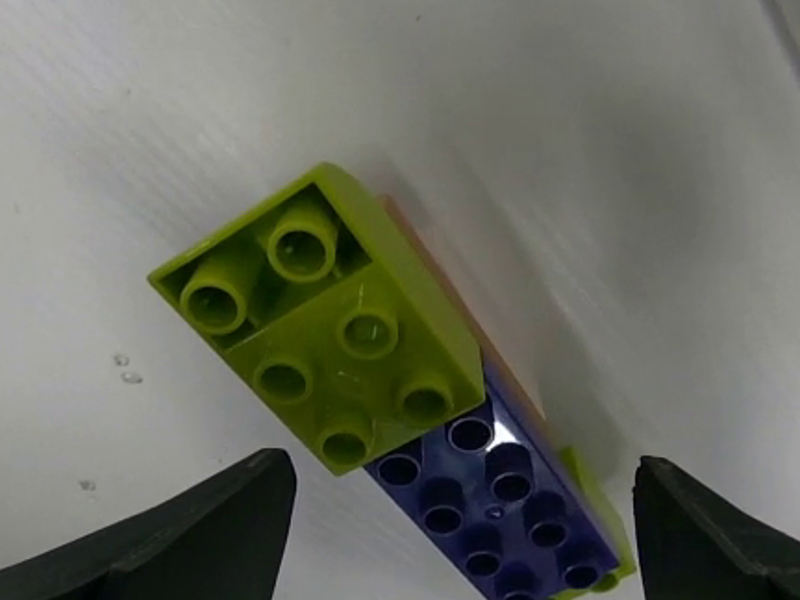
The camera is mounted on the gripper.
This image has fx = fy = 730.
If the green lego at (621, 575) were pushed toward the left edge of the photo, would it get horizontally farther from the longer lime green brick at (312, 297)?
No
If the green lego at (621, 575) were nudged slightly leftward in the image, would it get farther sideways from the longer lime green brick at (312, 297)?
No
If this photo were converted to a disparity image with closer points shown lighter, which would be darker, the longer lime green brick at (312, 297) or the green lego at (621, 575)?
The green lego
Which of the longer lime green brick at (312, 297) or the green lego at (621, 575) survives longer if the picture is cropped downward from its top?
The green lego
